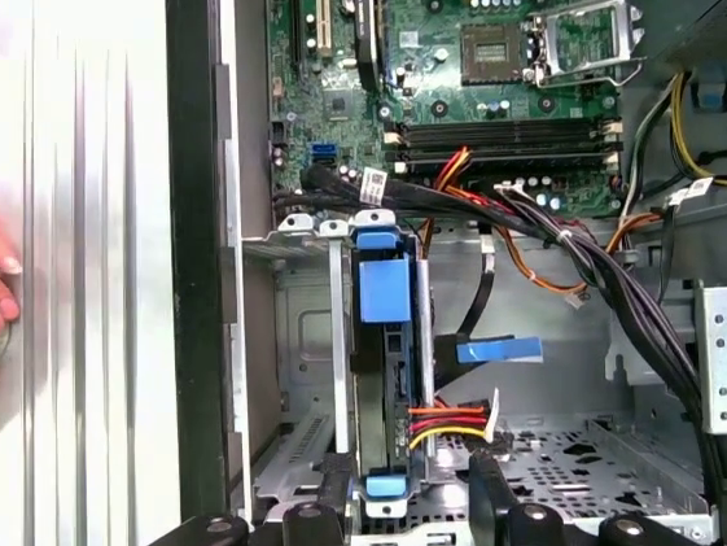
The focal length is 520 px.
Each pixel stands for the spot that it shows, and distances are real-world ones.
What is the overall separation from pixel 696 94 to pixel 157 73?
0.395 meters

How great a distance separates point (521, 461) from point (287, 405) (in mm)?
164

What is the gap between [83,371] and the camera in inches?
15.30

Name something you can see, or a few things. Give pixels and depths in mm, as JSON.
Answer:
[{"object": "disk", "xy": [385, 346], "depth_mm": 223}]

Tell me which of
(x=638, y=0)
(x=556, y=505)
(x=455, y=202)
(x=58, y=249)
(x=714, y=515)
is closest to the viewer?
(x=714, y=515)

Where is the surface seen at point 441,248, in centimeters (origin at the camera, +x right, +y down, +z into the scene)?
(5.6, -1.8, 37.1)

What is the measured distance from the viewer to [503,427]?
0.362m

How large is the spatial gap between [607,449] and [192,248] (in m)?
0.270

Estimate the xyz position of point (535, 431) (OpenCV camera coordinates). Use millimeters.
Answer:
(121, 111, 357)

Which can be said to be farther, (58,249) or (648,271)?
(58,249)

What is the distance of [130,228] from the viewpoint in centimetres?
38.8

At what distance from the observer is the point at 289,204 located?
32.3cm

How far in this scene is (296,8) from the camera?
0.359m

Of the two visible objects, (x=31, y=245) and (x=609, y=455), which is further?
(x=31, y=245)

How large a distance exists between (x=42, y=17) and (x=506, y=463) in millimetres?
461

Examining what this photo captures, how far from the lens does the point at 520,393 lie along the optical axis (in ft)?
1.205

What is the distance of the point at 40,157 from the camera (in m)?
0.394

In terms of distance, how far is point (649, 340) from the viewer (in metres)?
0.241
